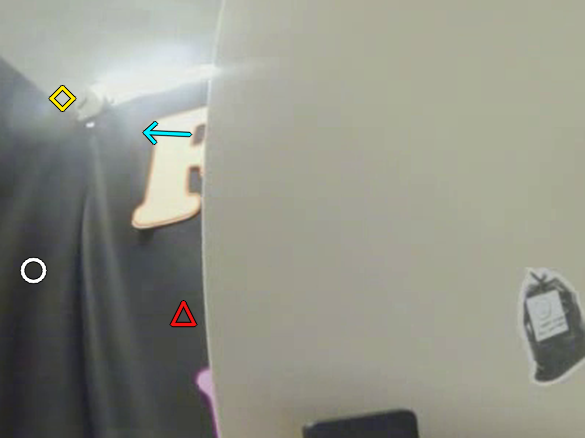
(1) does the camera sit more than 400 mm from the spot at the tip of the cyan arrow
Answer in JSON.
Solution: {"value": true}
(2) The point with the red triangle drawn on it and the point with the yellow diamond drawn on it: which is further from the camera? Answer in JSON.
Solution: {"value": "point with the yellow diamond drawn on it"}
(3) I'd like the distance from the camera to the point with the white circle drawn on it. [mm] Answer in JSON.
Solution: {"value_mm": 776}
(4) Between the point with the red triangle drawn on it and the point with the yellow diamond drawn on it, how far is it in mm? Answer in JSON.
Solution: {"value_mm": 638}
